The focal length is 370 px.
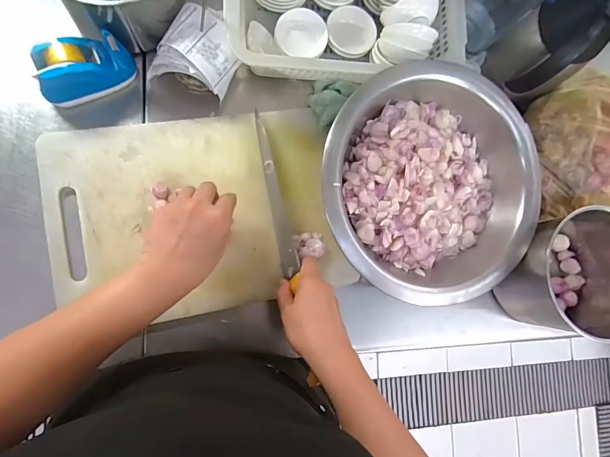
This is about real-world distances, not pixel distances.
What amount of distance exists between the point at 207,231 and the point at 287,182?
0.578 ft

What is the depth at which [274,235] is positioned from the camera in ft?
1.669

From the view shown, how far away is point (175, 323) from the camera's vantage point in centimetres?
47.3

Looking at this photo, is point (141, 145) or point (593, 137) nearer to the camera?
point (141, 145)

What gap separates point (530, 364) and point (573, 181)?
4.273 ft

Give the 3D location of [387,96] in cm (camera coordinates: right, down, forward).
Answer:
(10.7, -17.3, 49.5)

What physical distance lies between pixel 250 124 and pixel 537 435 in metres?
1.763

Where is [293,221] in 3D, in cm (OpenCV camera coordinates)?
(-1.6, -1.0, 51.6)

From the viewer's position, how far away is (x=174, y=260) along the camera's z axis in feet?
1.196

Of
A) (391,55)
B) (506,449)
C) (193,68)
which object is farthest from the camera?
(506,449)

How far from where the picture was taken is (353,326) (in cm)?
54.8

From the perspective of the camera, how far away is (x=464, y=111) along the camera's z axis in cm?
55.9

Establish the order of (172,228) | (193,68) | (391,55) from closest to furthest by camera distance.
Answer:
(172,228)
(193,68)
(391,55)

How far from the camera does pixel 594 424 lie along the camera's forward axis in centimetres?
159.0

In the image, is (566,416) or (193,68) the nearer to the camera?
(193,68)

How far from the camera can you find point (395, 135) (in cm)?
49.0

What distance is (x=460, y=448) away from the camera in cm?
144.5

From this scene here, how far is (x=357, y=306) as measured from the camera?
54.8 cm

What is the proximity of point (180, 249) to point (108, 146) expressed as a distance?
0.682ft

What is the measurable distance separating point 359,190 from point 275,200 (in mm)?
115

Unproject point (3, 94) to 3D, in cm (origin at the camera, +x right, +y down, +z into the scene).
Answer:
(-38.6, -17.1, 46.3)

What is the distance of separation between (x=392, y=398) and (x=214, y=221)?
4.544 feet

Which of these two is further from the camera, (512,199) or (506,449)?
(506,449)
